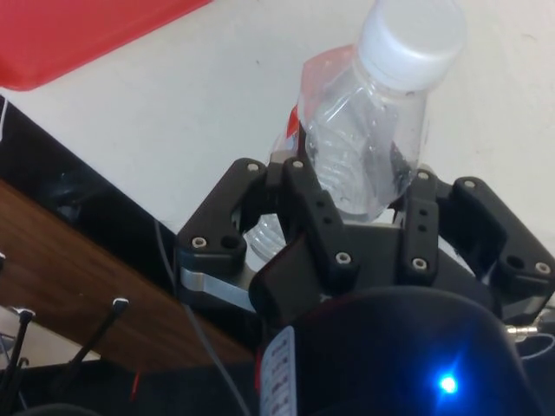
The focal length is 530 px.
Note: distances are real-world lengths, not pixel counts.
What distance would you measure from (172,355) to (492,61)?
1090 mm

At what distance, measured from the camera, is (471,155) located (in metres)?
0.63

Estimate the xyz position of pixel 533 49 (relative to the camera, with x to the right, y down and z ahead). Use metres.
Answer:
(0.240, -0.159, 0.502)

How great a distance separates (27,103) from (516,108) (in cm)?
54.2

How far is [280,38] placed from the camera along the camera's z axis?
1.676 ft

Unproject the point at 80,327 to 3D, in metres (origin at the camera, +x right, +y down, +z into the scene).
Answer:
(-0.467, 0.257, 1.247)

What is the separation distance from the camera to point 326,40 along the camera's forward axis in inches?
20.03

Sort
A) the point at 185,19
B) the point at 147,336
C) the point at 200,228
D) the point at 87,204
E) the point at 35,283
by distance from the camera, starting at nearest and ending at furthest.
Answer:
the point at 200,228 → the point at 185,19 → the point at 87,204 → the point at 35,283 → the point at 147,336

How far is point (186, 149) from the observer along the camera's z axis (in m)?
0.65

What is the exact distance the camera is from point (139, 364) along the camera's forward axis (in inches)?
56.11

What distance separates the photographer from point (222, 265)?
0.15m

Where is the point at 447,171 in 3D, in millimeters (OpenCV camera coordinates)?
(206, -57, 649)

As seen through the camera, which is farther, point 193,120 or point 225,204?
point 193,120

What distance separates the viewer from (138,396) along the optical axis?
1450mm

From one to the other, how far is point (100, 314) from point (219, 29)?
84.6 centimetres

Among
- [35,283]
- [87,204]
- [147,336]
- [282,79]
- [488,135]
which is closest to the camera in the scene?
[282,79]

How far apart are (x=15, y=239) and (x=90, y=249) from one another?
130 mm

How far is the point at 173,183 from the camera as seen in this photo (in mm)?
709

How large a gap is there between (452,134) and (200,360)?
3.192 ft

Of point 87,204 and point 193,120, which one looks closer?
point 193,120

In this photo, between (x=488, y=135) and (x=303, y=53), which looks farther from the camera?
(x=488, y=135)

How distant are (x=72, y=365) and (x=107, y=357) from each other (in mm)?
391

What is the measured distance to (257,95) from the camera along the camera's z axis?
0.57 meters
